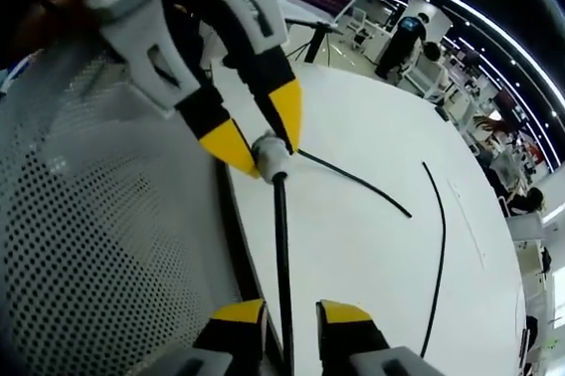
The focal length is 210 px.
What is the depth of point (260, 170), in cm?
11.4
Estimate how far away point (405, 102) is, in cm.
65.0
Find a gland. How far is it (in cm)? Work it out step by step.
Pixel: (269, 154)
Endpoints: (257, 167), (285, 143)
Apparent size = √((285 - 257)² + (167 - 143)²) = 37 px
Physical size ≈ 2.1 cm
Distance from the camera = focal length · physical size / apparent size = 210 · 2.1 / 37 = 11.9 cm
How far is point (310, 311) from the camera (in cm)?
22.5
